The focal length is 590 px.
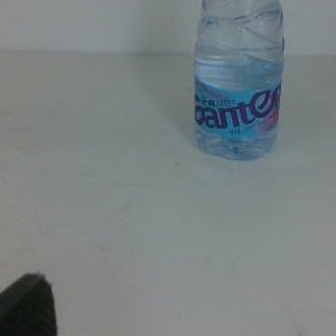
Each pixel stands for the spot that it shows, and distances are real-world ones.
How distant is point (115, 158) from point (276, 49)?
15.0cm

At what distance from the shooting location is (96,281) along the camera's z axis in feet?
1.141

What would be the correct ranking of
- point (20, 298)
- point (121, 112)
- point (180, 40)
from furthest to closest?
point (180, 40)
point (121, 112)
point (20, 298)

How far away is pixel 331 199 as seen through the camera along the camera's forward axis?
0.409 metres

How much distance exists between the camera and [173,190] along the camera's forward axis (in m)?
0.425

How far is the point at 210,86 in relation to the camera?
426mm

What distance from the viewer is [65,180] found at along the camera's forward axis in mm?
440

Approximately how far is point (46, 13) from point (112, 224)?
32.6cm

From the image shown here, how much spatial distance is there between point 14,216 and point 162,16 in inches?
12.18

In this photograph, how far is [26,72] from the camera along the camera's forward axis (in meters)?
0.612

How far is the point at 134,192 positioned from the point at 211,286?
0.111 meters

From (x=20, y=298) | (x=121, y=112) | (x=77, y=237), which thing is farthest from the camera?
(x=121, y=112)

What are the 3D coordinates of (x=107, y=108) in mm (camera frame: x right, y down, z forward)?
(-55, -54, 538)

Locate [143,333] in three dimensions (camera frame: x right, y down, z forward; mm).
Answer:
(-12, 87, 312)

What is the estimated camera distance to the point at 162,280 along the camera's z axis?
34.5cm

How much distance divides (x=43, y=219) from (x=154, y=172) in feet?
0.298

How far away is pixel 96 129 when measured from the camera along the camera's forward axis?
1.656ft

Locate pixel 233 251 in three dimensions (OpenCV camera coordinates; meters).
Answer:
(0.041, 0.052, 0.365)

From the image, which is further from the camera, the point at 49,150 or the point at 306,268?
the point at 49,150

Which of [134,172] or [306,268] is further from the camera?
[134,172]

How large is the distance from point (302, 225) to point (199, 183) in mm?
85

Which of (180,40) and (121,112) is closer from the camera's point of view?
(121,112)

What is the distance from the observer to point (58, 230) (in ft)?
1.282
